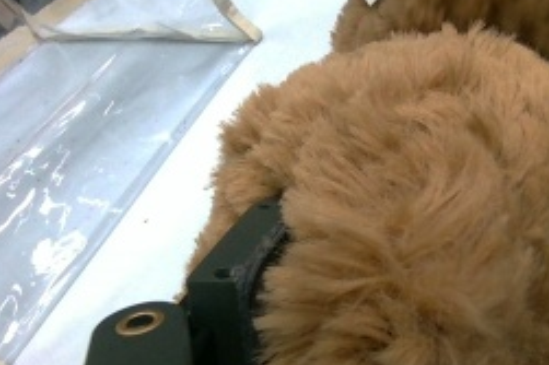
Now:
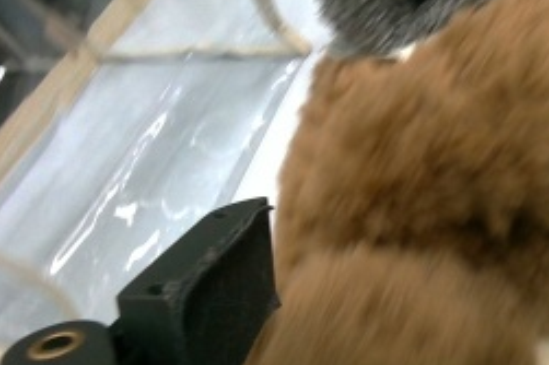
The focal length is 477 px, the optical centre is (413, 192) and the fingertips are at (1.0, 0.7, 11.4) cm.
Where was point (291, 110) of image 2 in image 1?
[233, 95]
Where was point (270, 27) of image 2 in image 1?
[220, 8]
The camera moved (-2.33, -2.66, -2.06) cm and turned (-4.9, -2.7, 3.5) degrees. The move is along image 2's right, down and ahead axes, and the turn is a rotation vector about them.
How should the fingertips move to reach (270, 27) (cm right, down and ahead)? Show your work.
Same point in image 1: (220, 8)
Lens distortion: small
Corrected for the turn = (220, 8) rotated by (4.9, 2.7, -3.5) degrees = (227, -25)
Shift in y = -25 - 27 = -52 px
Pixels from centre = -25 - 192 = -217 px
Depth = (focal length · move down - pixels from centre · move ahead) / shift = (477 · (-2.66) - (-217) · (-2.06)) / (-52) = (-1268.82 - 447.02) / (-52) = -1715.84 / (-52) = 33.0 cm
Right of the camera ≈ -10.0 cm
Down from the camera ≈ -11.6 cm
Offset = (right, down, depth) - fingertips = (-10.0, -11.6, 33.0) - (1.0, 0.7, 11.4) = (-11.0, -12.3, 21.6) cm
Between the fingers? no
